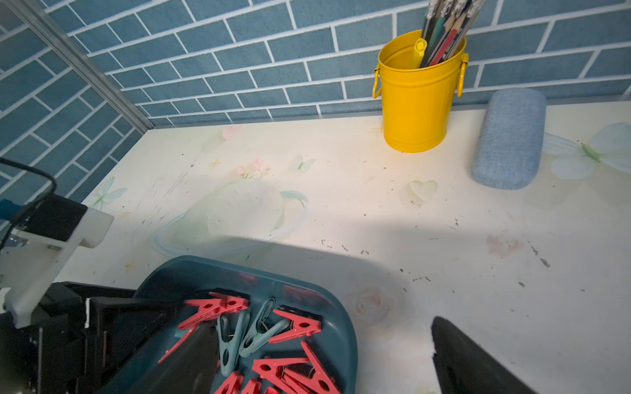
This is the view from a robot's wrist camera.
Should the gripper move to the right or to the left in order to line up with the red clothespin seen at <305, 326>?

left

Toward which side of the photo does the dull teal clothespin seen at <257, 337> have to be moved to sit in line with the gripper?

right

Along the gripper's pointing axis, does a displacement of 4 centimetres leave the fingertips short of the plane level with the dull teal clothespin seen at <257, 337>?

yes

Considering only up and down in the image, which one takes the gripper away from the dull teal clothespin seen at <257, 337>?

up

